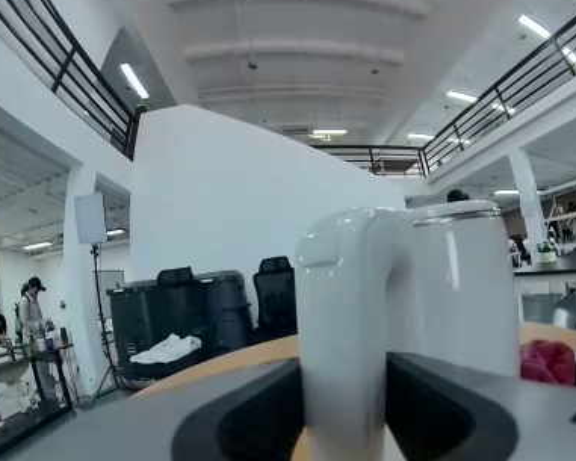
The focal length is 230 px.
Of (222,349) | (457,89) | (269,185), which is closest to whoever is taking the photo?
(222,349)

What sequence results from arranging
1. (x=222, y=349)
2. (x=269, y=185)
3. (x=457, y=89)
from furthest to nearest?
(x=457, y=89), (x=269, y=185), (x=222, y=349)

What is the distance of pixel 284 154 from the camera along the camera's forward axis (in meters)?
3.36

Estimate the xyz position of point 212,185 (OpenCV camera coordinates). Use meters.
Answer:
(-1.056, -0.627, 3.209)

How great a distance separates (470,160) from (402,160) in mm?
2421

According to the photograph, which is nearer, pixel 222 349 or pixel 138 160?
pixel 222 349

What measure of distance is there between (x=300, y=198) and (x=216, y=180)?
1.19 metres

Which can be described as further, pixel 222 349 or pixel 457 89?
pixel 457 89

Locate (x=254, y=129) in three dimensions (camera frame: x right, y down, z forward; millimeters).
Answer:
(-540, -1534, 3420)

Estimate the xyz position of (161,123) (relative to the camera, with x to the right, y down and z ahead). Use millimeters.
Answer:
(-2045, -1672, 3389)

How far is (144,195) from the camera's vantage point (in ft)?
10.40

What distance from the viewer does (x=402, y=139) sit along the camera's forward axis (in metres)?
8.04

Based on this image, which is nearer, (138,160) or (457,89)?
(138,160)

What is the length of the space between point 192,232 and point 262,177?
3.917 feet

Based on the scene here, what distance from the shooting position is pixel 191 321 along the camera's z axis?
208.1 centimetres

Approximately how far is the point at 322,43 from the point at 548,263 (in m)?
6.62

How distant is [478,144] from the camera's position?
325.1 centimetres

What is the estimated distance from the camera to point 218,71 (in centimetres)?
573.7

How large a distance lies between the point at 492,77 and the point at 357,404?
8.66 meters

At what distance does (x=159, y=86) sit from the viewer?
456.6 centimetres

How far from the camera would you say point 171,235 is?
3071 millimetres

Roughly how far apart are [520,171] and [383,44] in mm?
4960

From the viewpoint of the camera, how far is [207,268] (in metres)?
2.99
